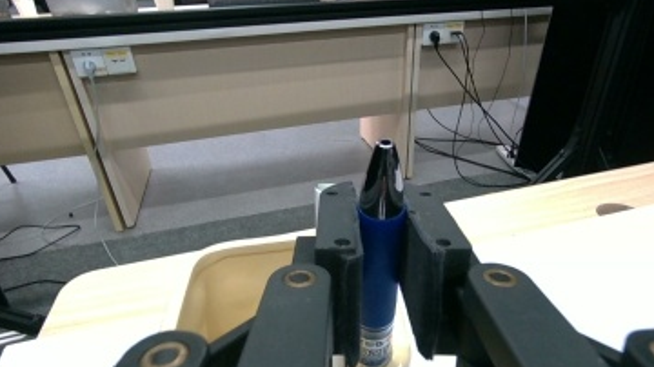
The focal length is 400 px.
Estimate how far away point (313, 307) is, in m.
0.064
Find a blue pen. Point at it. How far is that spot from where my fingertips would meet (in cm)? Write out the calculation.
Where the fingertips would meet: pixel (376, 215), depth ~ 11.4 cm
Blue pen: pixel (382, 244), depth ~ 9.4 cm
Ahead = object depth - fingertip depth = 9.4 - 11.4 = -2.0 cm
Right of the fingertips ~ 0.0 cm
Down from the fingertips ~ 0.6 cm
Straight-line distance = sqrt(ahead**2 + right**2 + down**2) = sqrt((-2.0)**2 + 0.0**2 + 0.6**2) = 2.1 cm
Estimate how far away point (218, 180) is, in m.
1.913
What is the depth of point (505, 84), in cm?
168.0
